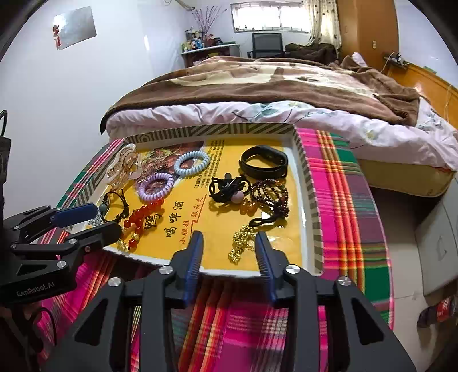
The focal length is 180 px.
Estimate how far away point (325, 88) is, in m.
0.644
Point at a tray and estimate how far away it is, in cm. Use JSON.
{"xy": [225, 142], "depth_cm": 29.0}
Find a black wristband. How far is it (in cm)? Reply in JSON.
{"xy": [271, 154], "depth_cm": 23.2}
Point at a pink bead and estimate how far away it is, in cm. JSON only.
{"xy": [237, 197], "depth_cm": 19.1}
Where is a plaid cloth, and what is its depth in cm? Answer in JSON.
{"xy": [231, 330], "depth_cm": 11.5}
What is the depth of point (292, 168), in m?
0.230
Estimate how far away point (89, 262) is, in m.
0.168
